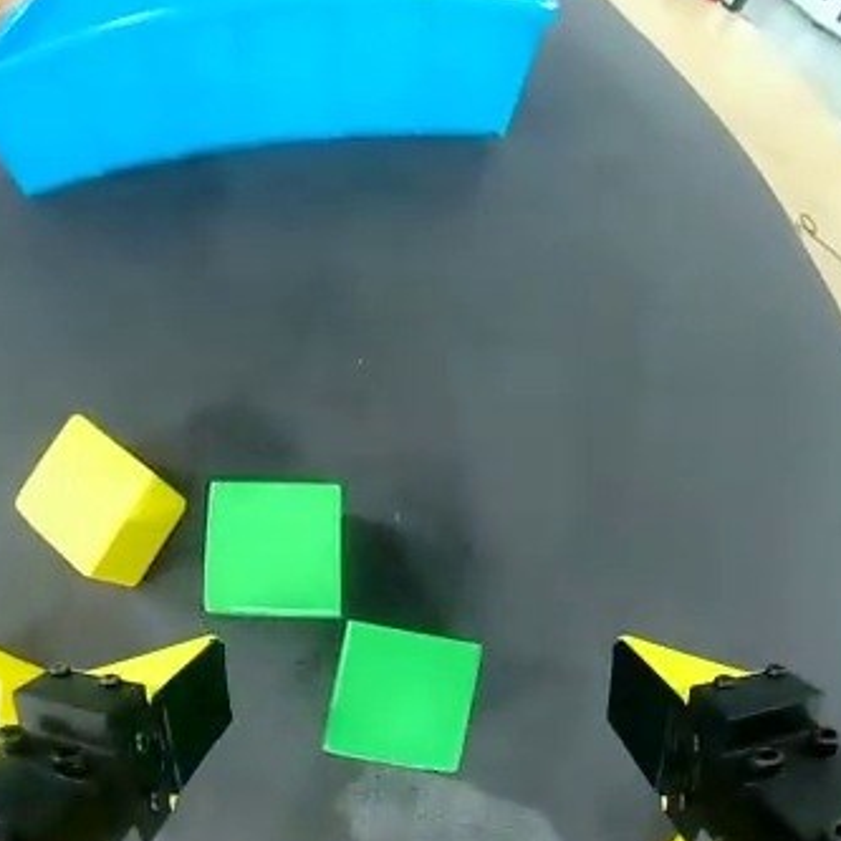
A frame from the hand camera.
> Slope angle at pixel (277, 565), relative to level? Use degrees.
1
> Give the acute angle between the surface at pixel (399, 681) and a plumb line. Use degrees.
89
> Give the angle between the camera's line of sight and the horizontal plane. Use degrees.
67
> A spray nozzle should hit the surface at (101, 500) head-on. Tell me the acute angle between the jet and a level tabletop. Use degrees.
86
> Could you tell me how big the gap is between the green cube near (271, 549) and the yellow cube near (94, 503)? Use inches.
0.5
